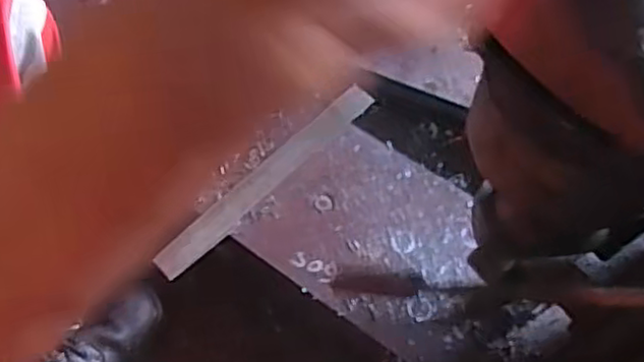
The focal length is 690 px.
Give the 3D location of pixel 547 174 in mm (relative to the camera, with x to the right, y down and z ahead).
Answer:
(132, -3, 427)

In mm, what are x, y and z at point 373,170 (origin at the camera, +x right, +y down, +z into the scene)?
(55, -10, 791)

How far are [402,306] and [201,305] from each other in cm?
26.1

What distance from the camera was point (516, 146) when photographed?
433 mm

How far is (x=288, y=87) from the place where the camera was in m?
0.138

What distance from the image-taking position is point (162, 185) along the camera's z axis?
16.1 cm

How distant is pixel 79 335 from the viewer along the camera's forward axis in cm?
74.3

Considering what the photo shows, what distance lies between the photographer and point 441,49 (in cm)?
92.2

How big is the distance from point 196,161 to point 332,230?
59.9 cm

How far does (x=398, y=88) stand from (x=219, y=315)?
1.209ft

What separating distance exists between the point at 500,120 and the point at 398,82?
48.3cm

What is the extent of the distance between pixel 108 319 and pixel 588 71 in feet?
1.955

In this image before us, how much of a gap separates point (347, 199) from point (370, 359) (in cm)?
18.5

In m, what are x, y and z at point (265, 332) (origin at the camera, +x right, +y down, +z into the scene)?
(-0.070, 0.181, 0.814)

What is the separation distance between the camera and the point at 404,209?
76.6cm

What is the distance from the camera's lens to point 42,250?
0.191m

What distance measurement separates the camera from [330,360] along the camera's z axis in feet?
2.600

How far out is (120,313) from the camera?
0.767m
